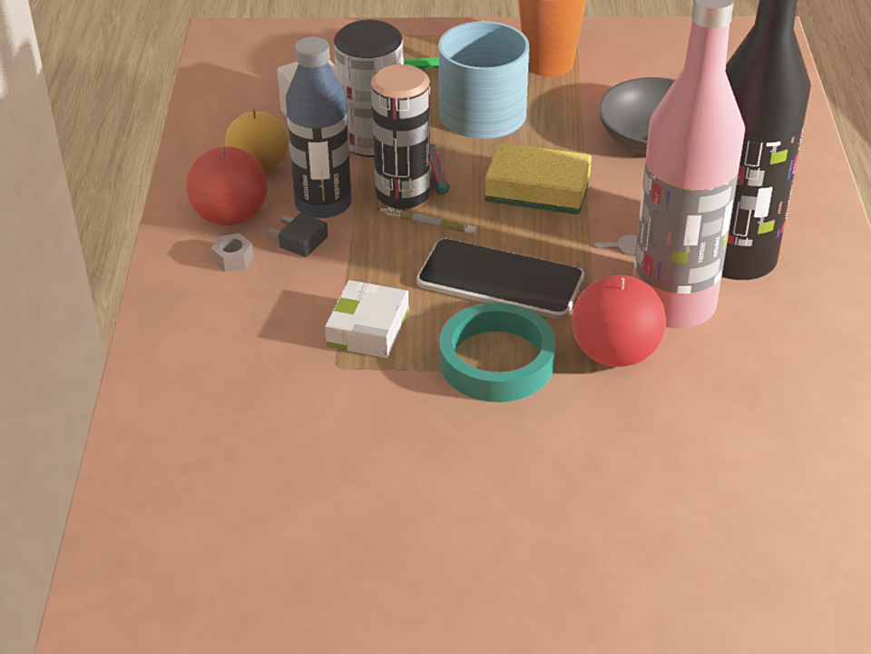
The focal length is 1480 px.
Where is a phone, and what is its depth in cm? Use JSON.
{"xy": [501, 278], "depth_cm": 133.1}
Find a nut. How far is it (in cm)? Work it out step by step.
Location: (232, 252)
Opposite edges: (212, 255), (251, 249)
Apparent size = sqrt((251 - 212)^2 + (255 - 249)^2) = 39 px
Physical size ≈ 3.6 cm
Depth = focal length * physical size / apparent size = 1480 * 3.6 / 39 = 136.6 cm
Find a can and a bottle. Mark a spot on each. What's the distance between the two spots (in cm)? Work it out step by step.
Can: at (401, 136), depth ≈ 135.7 cm
Bottle: at (318, 133), depth ≈ 134.7 cm
Offset in the image plane ≈ 7.6 cm
Depth offset = 135.7 - 134.7 = 1.0 cm
Total distance = sqrt(offset in the image plane^2 + depth offset^2) = sqrt(7.6^2 + 1.0^2) = 7.7 cm
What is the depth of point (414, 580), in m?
1.090
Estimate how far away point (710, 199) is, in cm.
120.1
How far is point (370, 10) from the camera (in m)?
3.115
